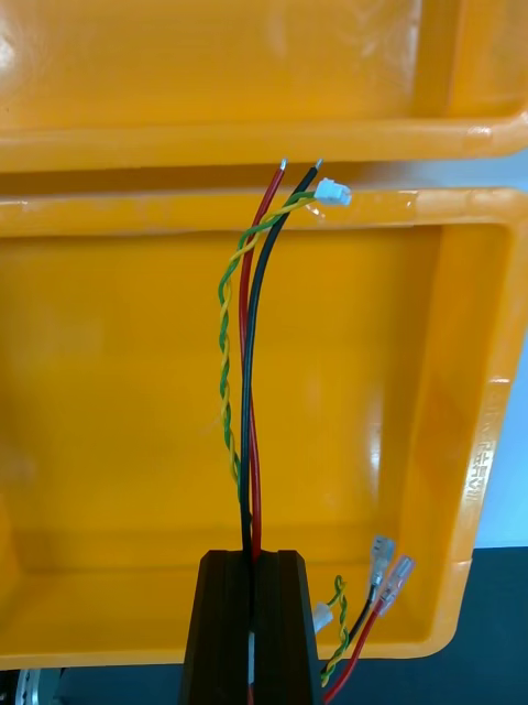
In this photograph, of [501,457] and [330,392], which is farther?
[501,457]

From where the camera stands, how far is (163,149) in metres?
0.172

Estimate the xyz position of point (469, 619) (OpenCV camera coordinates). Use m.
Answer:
(0.191, 0.238, 0.382)

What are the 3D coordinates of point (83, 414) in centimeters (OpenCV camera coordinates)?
(-11.5, 4.2, 29.1)

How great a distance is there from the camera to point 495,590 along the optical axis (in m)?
0.369

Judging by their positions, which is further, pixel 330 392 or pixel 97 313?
pixel 330 392

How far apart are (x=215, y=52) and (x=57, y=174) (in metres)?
0.099

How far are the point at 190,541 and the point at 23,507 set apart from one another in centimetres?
12.8

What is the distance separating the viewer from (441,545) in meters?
0.274

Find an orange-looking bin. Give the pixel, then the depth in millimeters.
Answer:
(132, 364), 278 millimeters

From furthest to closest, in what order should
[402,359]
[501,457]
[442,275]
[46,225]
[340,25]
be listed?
[501,457] → [402,359] → [442,275] → [340,25] → [46,225]

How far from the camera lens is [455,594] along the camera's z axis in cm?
28.6

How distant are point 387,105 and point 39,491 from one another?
0.337m

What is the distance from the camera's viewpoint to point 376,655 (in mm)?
310

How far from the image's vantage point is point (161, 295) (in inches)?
10.28

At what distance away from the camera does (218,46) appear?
0.213 metres

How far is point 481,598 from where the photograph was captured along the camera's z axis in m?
0.372

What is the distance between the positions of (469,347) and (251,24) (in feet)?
0.653
